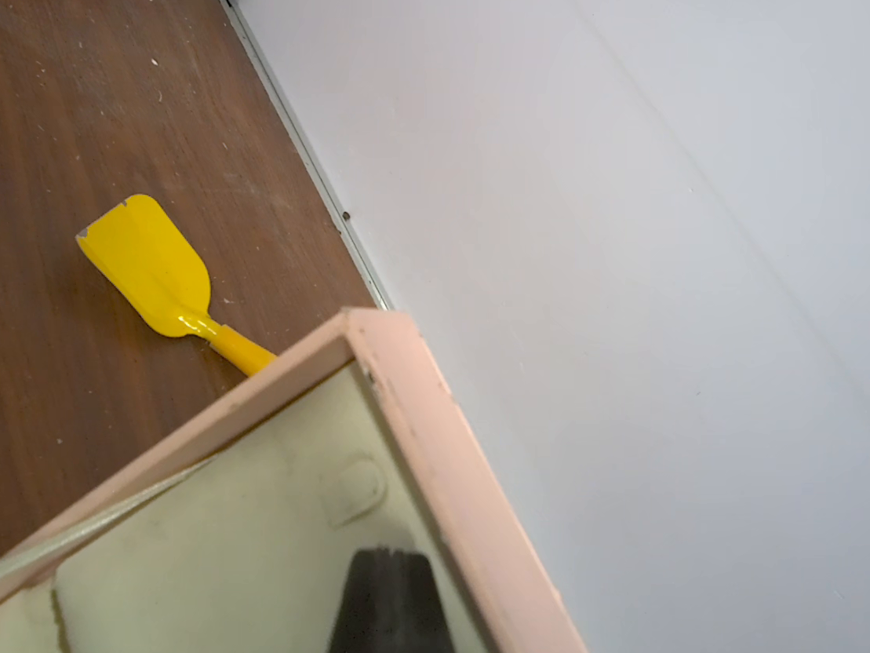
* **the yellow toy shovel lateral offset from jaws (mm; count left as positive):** 142
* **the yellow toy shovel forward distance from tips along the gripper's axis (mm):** 257
